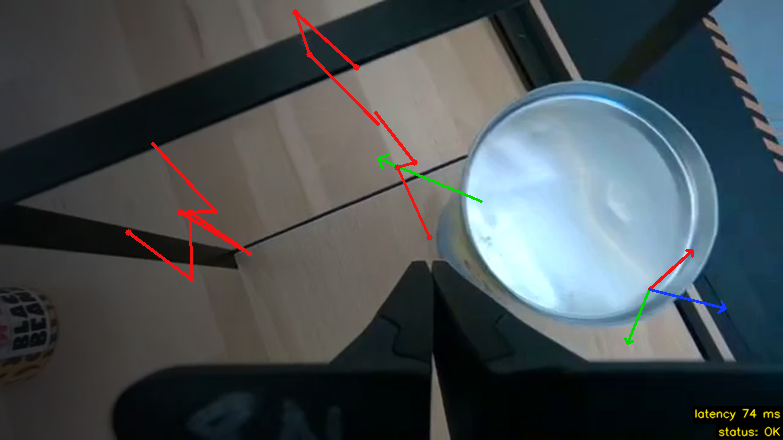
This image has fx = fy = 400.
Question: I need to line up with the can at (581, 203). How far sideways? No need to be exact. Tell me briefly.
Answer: 5 centimeters right.

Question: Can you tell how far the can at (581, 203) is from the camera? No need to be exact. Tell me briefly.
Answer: About 12 centimeters.

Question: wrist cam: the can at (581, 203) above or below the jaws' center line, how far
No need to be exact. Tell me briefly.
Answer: 2 centimeters up relative to the gripper axis.

